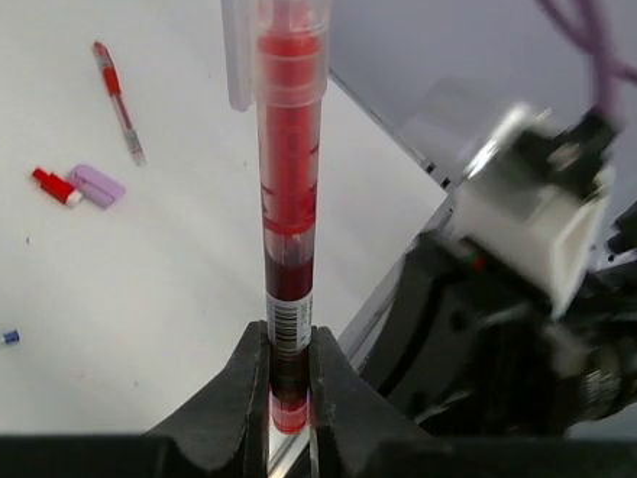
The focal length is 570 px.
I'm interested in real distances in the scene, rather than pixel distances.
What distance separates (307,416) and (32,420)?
0.287 m

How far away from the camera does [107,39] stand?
0.576 meters

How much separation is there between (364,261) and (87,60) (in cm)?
34.0

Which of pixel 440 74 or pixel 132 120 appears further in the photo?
pixel 440 74

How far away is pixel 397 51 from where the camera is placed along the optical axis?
0.808 meters

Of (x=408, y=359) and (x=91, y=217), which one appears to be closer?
(x=408, y=359)

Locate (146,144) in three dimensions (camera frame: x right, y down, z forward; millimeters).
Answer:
(-161, -88, 528)

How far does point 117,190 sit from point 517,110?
1.222ft

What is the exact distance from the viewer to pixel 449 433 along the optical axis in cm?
19.8

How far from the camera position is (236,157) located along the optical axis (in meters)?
0.584

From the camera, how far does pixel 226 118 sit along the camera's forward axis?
60.8cm

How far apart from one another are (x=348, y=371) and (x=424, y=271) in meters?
0.099

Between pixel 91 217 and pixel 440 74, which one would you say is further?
pixel 440 74

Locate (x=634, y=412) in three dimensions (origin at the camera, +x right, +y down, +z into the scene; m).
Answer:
(0.407, 0.223, 0.721)

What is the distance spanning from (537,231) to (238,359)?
0.355 feet

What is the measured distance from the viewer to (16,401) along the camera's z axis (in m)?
0.349

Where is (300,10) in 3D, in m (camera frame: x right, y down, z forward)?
(-0.003, -0.031, 0.080)

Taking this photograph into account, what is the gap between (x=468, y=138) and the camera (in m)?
0.166

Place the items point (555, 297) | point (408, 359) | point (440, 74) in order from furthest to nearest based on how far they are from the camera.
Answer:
1. point (440, 74)
2. point (408, 359)
3. point (555, 297)

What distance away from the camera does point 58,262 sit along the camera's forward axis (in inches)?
16.40

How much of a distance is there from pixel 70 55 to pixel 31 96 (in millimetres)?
72

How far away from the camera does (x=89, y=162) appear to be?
0.481m

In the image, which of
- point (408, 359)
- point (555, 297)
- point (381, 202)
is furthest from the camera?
point (381, 202)
